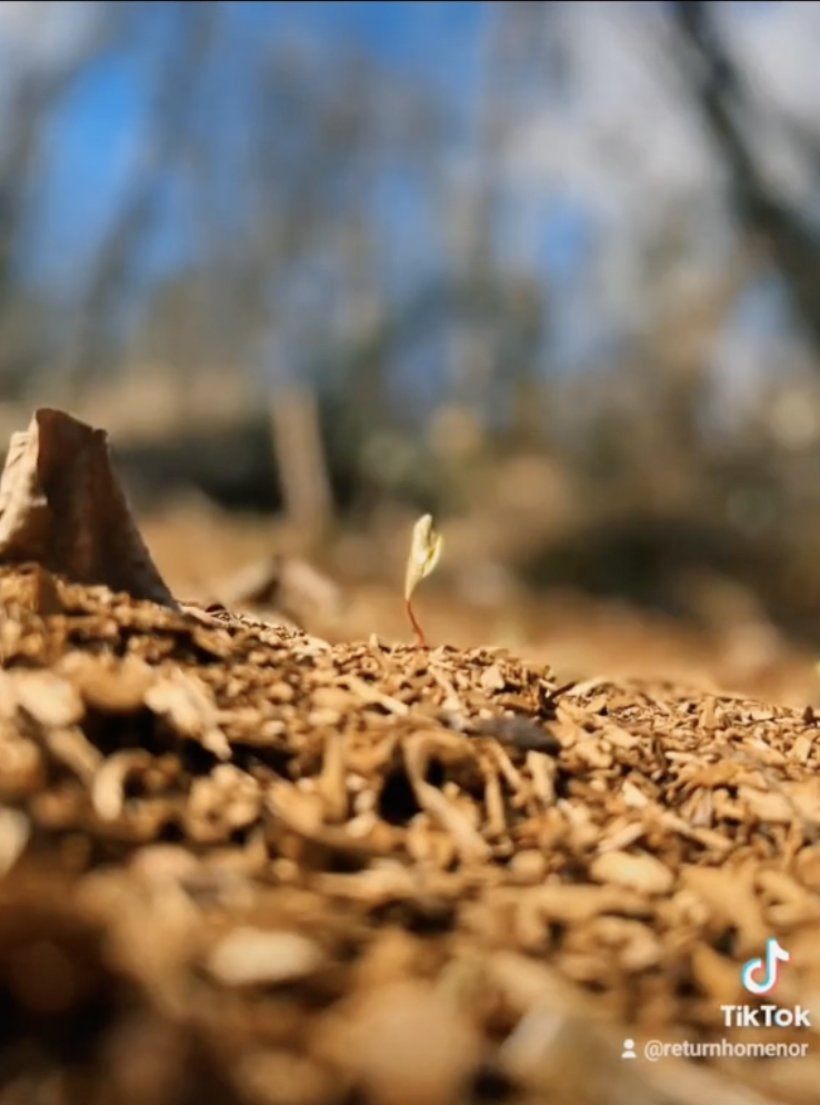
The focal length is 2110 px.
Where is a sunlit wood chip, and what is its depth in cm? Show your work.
Location: (262, 957)
Endpoints: (207, 959), (323, 956)
Size in the image = sqrt((323 - 207)^2 + (959 - 956)^2) = 116 px
Real size: about 1.4 cm
Distance from the camera = focal length * real size / size in the image = 2110 * 1.4 / 116 = 25.5 cm
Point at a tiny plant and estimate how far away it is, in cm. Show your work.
Location: (421, 566)
Endpoints: (419, 646), (428, 514)
Size in the image = sqrt((428 - 419)^2 + (646 - 514)^2) = 132 px
Real size: about 2.5 cm
Distance from the camera = focal length * real size / size in the image = 2110 * 2.5 / 132 = 40.0 cm
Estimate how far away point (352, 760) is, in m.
0.313
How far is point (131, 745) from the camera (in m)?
0.309
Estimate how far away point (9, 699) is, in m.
0.310
